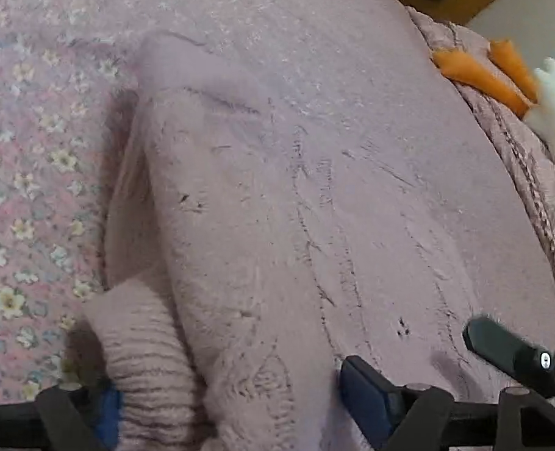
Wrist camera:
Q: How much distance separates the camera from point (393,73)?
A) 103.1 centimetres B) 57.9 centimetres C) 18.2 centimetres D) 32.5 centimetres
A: B
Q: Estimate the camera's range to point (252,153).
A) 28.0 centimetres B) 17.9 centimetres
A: B
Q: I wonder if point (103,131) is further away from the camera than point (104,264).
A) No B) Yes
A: B
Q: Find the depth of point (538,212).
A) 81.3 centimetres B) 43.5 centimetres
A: A
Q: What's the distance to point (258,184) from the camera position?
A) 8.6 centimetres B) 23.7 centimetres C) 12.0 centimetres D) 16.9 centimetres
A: D
